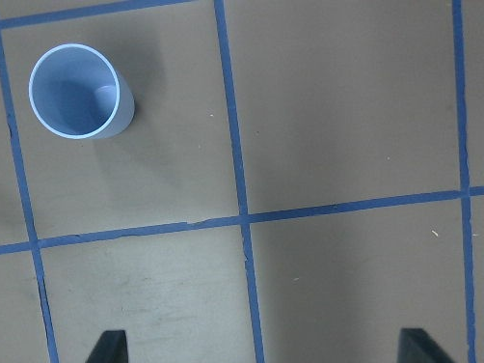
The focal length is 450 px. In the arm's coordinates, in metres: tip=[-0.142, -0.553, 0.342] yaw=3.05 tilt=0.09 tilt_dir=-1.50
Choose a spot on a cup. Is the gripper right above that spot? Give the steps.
Cup: at (81, 98)
Spot straight below the gripper: (252, 229)
Offset right in the image ≈ -0.178 m
Offset up in the image ≈ 0.141 m
Image right, in the arm's axes = (cos(yaw), sin(yaw)) = (cos(3.05), sin(3.05)) = (-0.996, 0.091)
Image up, in the arm's axes = (-sin(yaw), cos(yaw)) = (-0.091, -0.996)
Move = offset right * image right + offset up * image up = -0.178 * (-0.996, 0.091) + 0.141 * (-0.091, -0.996) = (0.164, -0.157) m
New position = tip + move = (-0.142, -0.553) + (0.164, -0.157) = (0.022, -0.710) m
Length of the move = sqrt(0.164^2 + (-0.157)^2) = 0.227 m
Lined up (within 0.02 m)? 0.227 >= 0.02, so no
